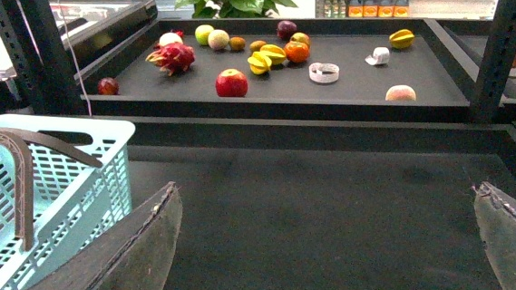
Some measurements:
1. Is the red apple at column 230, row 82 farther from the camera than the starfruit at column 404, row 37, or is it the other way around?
The starfruit
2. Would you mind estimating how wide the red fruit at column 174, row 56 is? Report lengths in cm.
Around 11.4cm
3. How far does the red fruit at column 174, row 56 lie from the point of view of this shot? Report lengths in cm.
Around 121.0cm
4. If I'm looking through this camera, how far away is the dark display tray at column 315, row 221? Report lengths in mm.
Around 657mm
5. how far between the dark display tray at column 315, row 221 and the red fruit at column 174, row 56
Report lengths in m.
Around 0.801m
